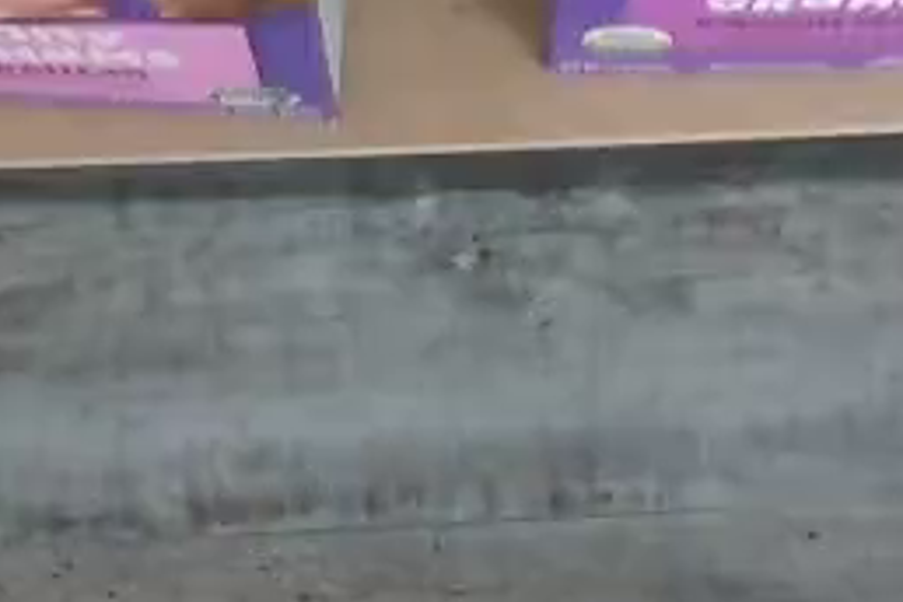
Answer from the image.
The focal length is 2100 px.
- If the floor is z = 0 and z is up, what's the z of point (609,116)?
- About 67 mm.
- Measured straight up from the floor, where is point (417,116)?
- About 68 mm.
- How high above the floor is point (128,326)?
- About 0 mm.
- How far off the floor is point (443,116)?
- About 68 mm.
